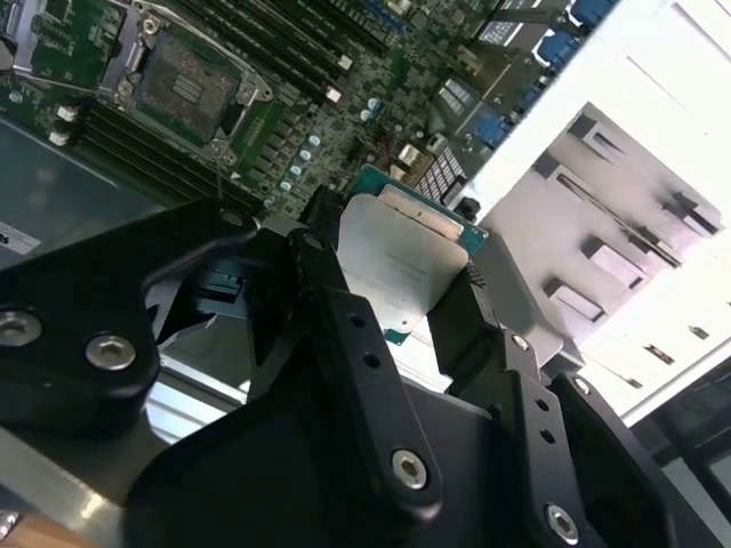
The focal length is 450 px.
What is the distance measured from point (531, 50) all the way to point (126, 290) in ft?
0.658

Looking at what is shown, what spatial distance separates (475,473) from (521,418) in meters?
0.016

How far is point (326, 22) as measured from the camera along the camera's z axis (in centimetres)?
29.2

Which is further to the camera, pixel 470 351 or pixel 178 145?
pixel 178 145

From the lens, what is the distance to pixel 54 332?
0.201ft

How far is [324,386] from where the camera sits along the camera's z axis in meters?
0.079

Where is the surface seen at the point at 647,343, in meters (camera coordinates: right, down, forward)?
(0.281, 0.072, 0.445)

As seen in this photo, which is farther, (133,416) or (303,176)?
(303,176)

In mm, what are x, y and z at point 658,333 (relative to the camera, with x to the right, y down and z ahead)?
(288, 62, 437)

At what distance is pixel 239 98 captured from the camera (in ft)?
1.035

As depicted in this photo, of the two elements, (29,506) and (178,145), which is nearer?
(29,506)

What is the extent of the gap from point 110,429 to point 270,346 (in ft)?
0.152

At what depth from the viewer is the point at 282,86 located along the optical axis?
313 mm

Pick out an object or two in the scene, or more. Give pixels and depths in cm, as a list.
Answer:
- cpu (400, 263): 14.6 cm
- open motherboard socket (184, 74): 30.7 cm

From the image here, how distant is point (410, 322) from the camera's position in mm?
158

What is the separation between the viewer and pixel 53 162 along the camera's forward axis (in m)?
0.318

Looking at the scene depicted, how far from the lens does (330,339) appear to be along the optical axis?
0.081 metres

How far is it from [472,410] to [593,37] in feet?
0.477
